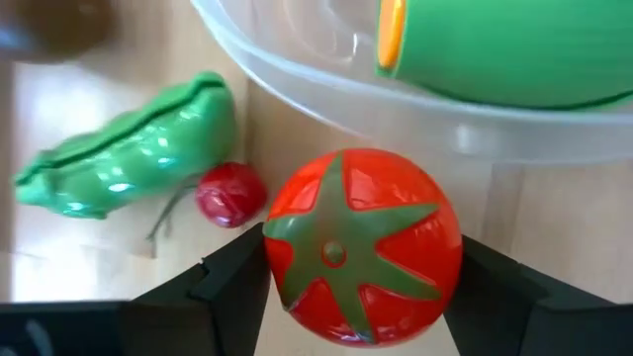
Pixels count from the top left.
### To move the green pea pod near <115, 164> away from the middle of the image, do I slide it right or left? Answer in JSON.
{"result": "left"}

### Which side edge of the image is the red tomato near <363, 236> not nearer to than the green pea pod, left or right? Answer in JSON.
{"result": "left"}

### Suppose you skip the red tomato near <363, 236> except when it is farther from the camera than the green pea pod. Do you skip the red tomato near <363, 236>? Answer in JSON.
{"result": "yes"}

